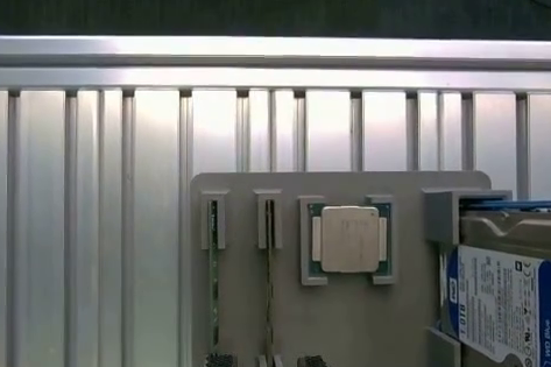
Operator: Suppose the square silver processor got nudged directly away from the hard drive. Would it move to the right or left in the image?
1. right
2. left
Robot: 2
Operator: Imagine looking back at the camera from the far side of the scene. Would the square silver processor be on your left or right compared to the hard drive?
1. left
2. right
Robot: 2
